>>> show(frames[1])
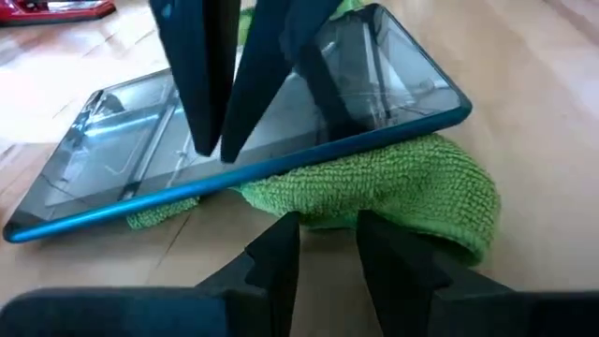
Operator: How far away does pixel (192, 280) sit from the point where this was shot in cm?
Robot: I'd say 11.4cm.
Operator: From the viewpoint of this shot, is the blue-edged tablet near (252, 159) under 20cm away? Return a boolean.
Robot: True
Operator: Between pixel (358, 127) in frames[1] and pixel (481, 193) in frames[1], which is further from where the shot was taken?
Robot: Pixel (358, 127) in frames[1] is the more distant one.
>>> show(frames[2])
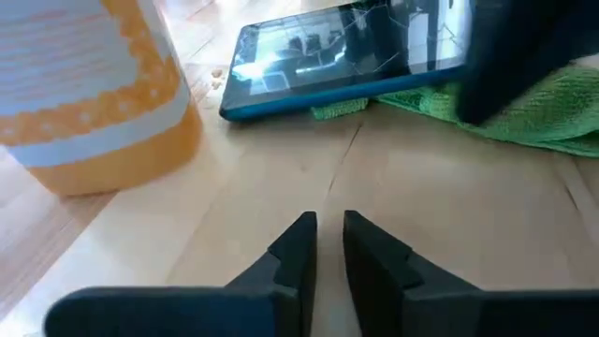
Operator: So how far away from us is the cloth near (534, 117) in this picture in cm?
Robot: Looks like 13.1cm.
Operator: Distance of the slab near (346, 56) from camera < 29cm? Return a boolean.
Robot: True
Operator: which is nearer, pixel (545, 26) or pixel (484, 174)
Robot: Pixel (545, 26), it seems.
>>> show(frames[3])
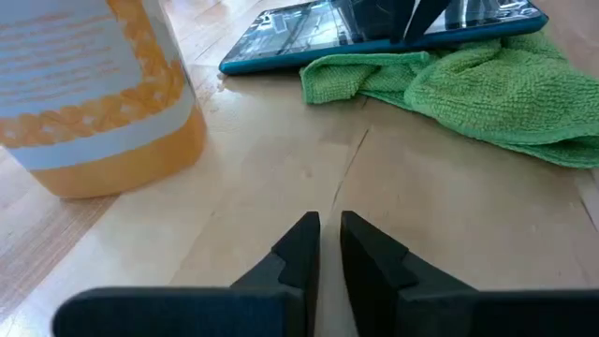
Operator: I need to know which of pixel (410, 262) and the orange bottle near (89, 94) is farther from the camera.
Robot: That's the orange bottle near (89, 94).
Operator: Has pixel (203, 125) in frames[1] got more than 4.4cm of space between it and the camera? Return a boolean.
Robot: True
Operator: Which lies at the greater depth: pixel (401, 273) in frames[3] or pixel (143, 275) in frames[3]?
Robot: The farther one is pixel (143, 275) in frames[3].
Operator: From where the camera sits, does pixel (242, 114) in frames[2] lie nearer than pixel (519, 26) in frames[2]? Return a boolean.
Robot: False
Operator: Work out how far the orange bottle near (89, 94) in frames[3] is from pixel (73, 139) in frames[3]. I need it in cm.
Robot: Best guess: 2.4cm.
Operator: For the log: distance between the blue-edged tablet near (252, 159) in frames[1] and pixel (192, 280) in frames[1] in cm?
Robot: Just about 5.2cm.
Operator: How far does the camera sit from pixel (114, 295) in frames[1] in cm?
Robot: It's about 3.5cm away.
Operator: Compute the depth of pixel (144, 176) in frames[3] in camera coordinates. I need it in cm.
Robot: 14.4cm from the camera.
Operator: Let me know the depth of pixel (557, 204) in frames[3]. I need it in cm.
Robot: Roughly 11.7cm.
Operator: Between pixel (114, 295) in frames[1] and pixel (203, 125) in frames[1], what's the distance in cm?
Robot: Close to 6.0cm.
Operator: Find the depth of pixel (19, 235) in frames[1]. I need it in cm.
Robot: 13.0cm or so.
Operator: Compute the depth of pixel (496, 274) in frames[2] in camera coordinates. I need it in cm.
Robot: It's 10.3cm away.
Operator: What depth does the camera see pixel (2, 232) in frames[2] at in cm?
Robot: Looks like 13.6cm.
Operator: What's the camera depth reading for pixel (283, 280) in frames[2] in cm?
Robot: About 6.0cm.
